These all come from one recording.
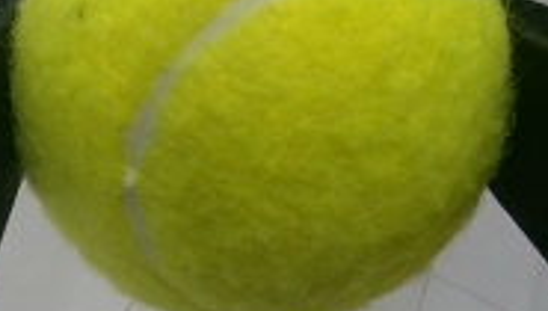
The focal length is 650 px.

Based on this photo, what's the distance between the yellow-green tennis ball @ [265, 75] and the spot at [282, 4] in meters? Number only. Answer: 0.006
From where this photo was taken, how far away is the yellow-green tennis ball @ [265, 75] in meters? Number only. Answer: 0.055
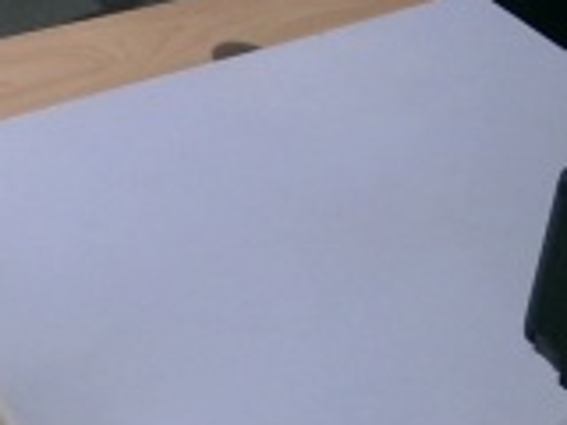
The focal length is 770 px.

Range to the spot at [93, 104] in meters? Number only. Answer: 0.449
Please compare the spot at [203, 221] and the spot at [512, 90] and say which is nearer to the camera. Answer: spot at [203, 221]
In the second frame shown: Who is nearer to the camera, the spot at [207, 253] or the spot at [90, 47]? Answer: spot at [207, 253]
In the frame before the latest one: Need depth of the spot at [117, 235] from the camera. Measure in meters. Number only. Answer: 0.066
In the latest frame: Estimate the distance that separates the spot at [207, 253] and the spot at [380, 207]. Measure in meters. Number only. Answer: 0.119
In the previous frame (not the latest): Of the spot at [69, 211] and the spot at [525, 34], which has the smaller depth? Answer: spot at [69, 211]
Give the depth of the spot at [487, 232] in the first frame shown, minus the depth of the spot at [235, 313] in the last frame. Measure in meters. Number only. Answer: -0.092
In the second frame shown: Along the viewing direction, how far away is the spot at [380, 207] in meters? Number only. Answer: 0.460
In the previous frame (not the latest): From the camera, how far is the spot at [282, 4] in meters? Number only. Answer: 0.054
